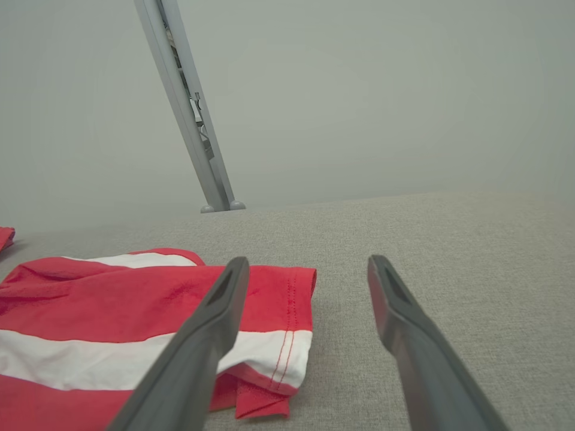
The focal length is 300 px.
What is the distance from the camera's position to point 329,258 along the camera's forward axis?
0.993ft

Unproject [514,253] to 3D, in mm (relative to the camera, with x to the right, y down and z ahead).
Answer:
(215, 36, 268)

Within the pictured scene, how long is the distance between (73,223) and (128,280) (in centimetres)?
75.8

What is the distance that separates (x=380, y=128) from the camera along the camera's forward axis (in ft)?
2.00

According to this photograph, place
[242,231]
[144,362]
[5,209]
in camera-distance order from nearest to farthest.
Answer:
1. [144,362]
2. [242,231]
3. [5,209]

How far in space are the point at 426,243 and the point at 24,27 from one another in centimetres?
80.9

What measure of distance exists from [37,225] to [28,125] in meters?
0.31

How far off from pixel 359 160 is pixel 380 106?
120mm

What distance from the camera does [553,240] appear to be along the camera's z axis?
0.900ft

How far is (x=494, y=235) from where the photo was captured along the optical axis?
296 mm

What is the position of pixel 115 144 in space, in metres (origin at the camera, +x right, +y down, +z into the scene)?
(-0.392, -0.162, 0.693)

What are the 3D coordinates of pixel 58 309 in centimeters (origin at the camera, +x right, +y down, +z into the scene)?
(-17.5, 7.2, 23.2)

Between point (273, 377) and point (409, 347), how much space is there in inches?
4.57

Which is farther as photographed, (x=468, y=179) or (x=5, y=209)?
(x=5, y=209)

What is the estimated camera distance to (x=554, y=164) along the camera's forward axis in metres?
0.59

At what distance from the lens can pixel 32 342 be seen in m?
0.21

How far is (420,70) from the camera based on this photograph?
54.1 cm

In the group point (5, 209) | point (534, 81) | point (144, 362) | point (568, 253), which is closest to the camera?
point (144, 362)

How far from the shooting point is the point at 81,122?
2.203 feet

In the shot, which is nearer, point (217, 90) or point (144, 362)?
point (144, 362)

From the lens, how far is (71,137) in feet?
2.27

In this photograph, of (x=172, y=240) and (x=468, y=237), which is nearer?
(x=468, y=237)

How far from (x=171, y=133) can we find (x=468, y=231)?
0.61 m
